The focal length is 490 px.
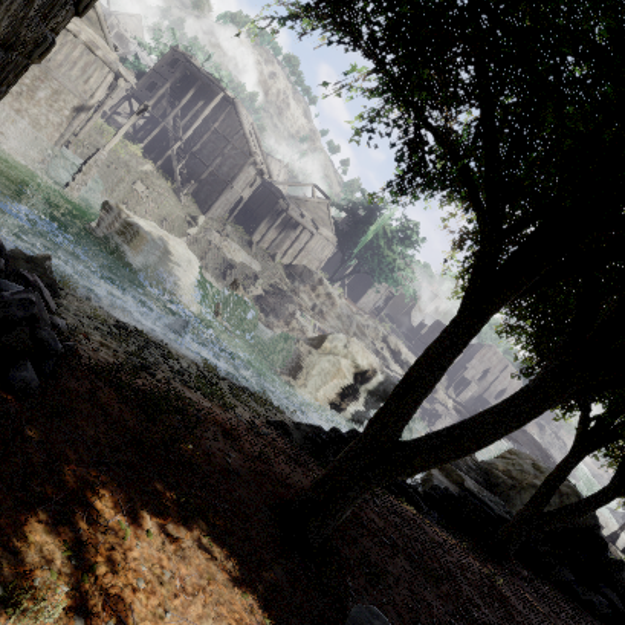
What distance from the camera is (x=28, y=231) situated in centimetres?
1418

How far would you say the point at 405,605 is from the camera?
22.8 feet

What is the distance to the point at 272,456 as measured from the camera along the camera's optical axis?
7.94 metres

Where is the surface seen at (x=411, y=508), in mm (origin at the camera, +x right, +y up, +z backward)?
(2311, -4597, -12709)

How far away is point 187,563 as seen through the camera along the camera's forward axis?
4.37 m

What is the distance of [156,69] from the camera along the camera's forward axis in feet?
129

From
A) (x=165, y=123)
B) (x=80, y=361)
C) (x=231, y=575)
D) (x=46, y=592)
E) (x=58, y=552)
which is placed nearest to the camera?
(x=46, y=592)

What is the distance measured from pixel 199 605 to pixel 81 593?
108cm

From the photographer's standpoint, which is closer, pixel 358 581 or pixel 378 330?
pixel 358 581

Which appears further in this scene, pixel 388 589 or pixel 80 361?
pixel 388 589

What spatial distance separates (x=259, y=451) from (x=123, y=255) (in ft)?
48.1

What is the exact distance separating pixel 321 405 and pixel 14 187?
16752 mm

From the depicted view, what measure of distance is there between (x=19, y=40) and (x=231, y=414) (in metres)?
6.76

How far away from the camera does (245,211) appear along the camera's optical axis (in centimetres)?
5122

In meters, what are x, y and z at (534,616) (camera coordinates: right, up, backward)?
(4.36, -5.99, -11.14)

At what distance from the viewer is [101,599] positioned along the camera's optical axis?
3.42 metres

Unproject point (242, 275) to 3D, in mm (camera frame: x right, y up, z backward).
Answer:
(-5565, 2982, -37805)

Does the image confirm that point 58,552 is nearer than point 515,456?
Yes

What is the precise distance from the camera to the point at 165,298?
20.1 metres

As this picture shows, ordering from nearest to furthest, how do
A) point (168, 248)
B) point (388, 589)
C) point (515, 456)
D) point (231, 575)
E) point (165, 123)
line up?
point (231, 575), point (388, 589), point (168, 248), point (515, 456), point (165, 123)

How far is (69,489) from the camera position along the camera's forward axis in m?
3.96

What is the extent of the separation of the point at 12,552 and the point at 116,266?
54.6 feet

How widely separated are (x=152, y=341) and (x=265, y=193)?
41476mm
